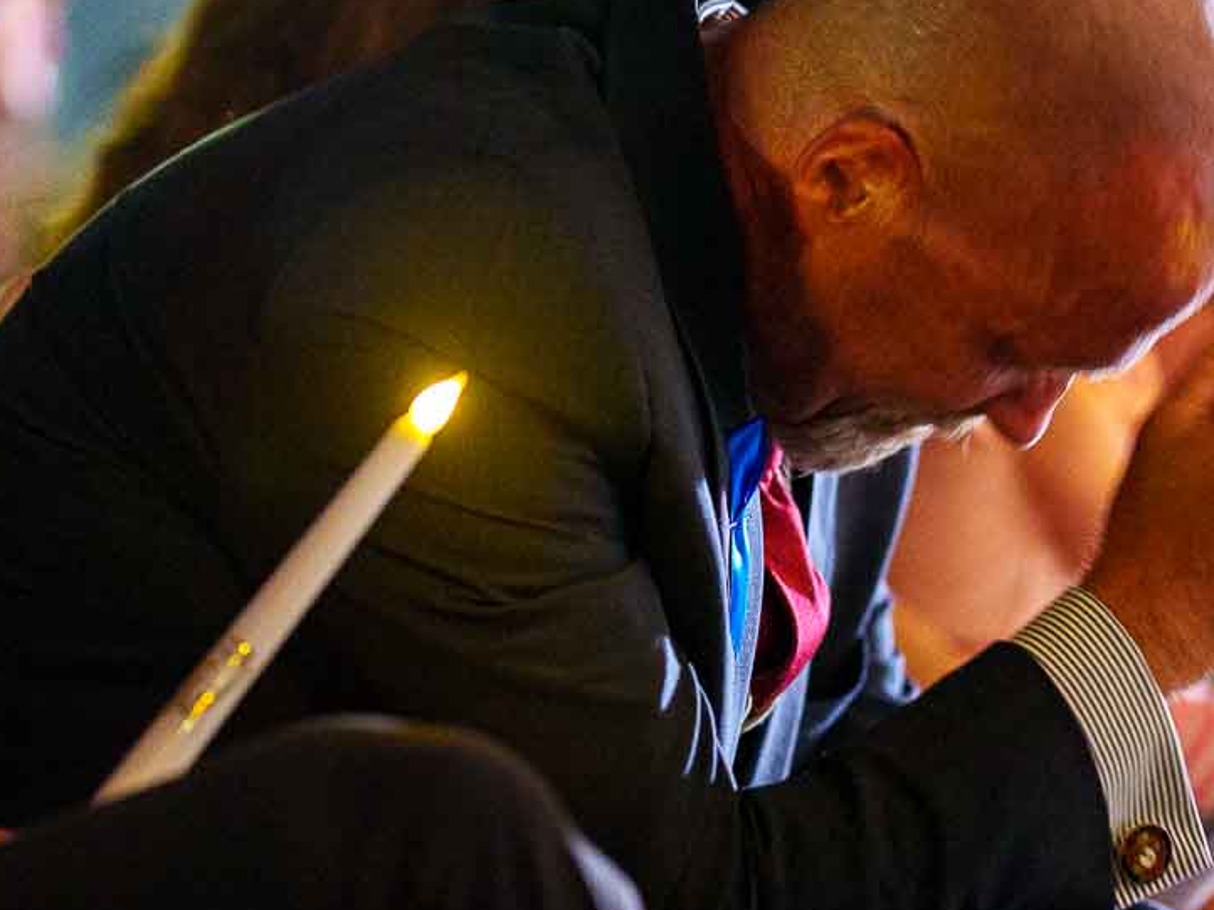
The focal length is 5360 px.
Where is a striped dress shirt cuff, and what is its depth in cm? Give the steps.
Location: (1122, 745)
Opposite edges: (1066, 591), (1174, 887)
Apparent span = √((1174 − 1066)² + (887 − 591)²) = 315 px
True span ≈ 11.3 cm
Depth = focal length × true span ÷ apparent span = 5360 × 11.3 ÷ 315 = 192.3 cm
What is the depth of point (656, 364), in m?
1.91
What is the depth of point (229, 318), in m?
1.90
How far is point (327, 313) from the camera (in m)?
1.87
